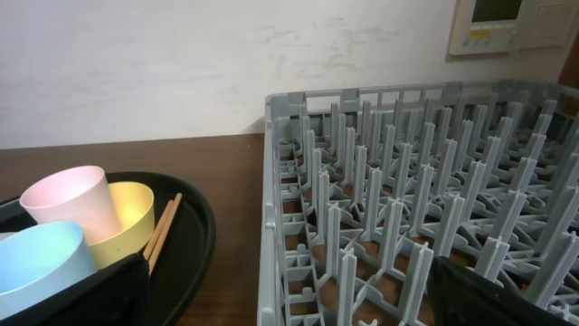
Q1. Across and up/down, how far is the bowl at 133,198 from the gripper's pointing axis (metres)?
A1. left: 0.20 m; down: 0.12 m

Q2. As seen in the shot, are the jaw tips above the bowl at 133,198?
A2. nope

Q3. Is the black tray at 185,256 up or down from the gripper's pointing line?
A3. down

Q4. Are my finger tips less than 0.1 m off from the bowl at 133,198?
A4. nope

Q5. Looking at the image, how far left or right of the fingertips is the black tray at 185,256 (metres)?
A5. left: 0.11 m

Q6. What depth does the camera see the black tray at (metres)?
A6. 0.32 m

